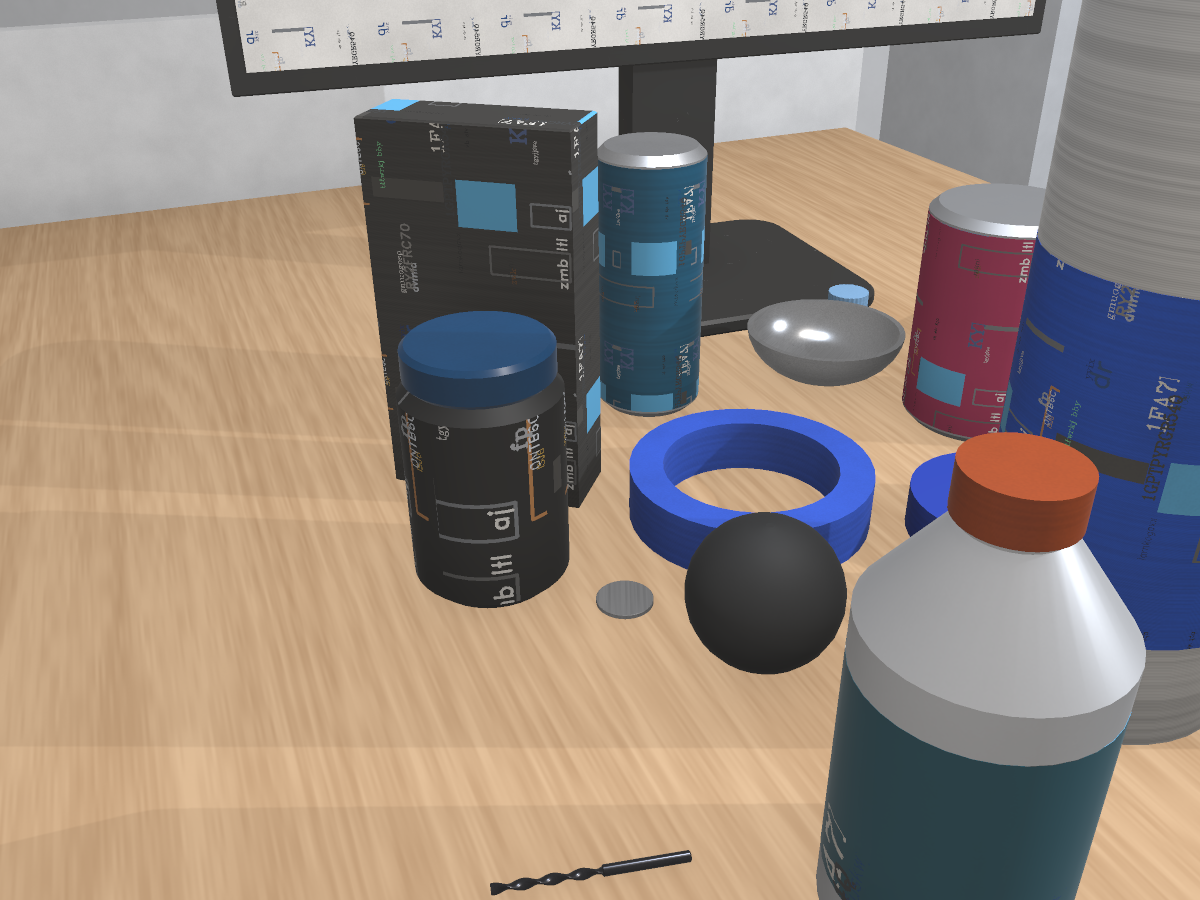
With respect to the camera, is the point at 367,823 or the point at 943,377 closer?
the point at 367,823

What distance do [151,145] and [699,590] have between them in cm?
68.2

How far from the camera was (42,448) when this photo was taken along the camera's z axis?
0.54m

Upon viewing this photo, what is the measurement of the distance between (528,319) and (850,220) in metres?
0.49

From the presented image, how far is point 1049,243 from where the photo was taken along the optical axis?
0.32m

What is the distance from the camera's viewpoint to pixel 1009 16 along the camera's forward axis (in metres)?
0.71

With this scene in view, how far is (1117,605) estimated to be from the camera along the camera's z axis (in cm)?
25.0

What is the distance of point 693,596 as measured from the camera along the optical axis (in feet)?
1.24

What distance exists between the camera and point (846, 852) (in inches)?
11.26

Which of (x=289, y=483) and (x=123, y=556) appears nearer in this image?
(x=123, y=556)

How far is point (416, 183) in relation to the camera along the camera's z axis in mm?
438

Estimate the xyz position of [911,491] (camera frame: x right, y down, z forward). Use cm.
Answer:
(13.2, 1.8, 46.6)

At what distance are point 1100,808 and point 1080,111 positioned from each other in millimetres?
182

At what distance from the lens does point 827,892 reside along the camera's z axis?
0.993 feet

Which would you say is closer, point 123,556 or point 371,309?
point 123,556

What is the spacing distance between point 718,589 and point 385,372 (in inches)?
7.72

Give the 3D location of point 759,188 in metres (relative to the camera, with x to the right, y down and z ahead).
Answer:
(0.133, -0.218, 0.918)

